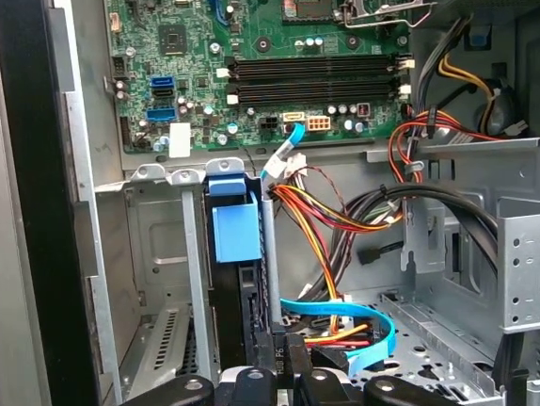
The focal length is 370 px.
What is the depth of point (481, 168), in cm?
24.2
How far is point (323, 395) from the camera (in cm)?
9.6
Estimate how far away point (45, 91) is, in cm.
14.1
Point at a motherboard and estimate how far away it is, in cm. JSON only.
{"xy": [230, 59], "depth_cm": 27.7}
